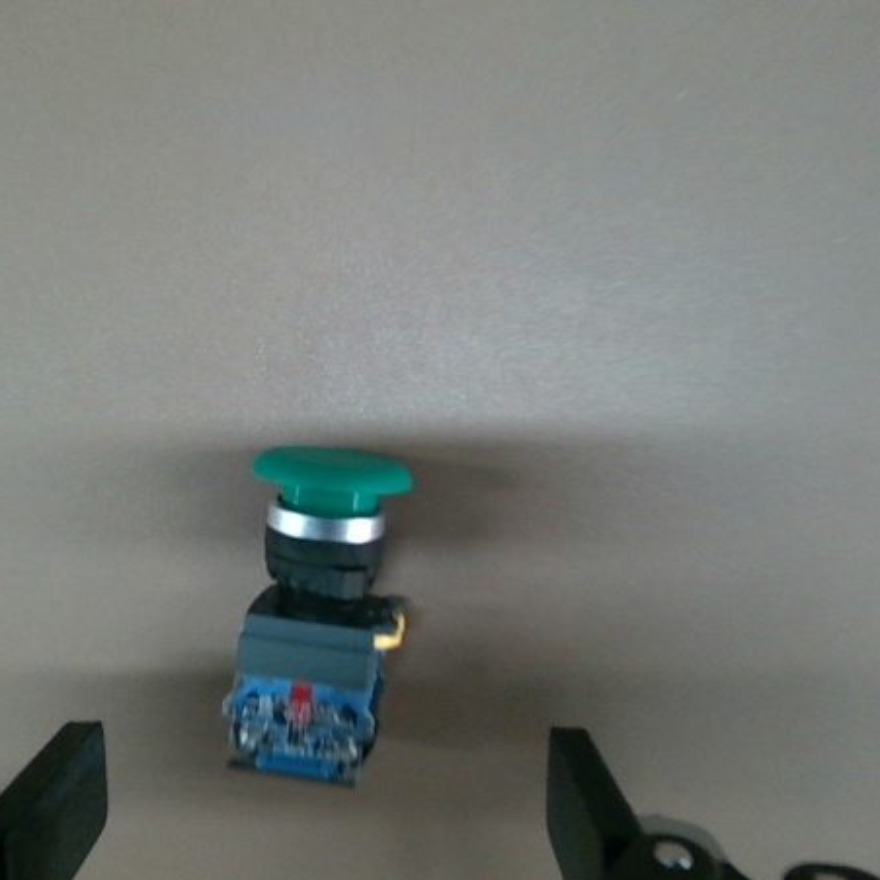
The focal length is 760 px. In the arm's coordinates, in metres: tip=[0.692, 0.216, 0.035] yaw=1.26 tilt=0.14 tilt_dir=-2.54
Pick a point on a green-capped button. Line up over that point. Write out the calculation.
Green-capped button: at (328, 482)
Spot straight below the gripper: (341, 727)
Error right in the image ≈ -0.002 m
Error up in the image ≈ 0.057 m
Image right, in the arm's axes = (cos(yaw), sin(yaw)) = (cos(1.26), sin(1.26)) = (0.306, 0.952)
Image up, in the arm's axes = (-sin(yaw), cos(yaw)) = (-0.952, 0.306)
Move = error right · image right + error up · image up = -0.002 · (0.306, 0.952) + 0.057 · (-0.952, 0.306) = (-0.055, 0.016) m
New position = tip + move = (0.692, 0.216) + (-0.055, 0.016) = (0.637, 0.232) m
Distance to move = √((-0.055)² + 0.016²) = 0.057 m
Already lined up (within 0.02 m)? 0.057 ≥ 0.02, so no
